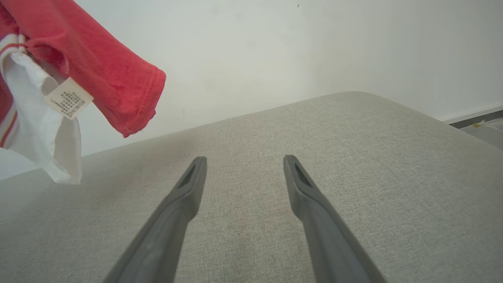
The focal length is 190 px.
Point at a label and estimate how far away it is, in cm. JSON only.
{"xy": [68, 98], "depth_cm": 17.3}
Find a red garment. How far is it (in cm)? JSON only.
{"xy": [70, 42], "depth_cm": 16.3}
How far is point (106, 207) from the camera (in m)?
0.247
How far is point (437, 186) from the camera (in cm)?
18.7
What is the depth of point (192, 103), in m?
0.583
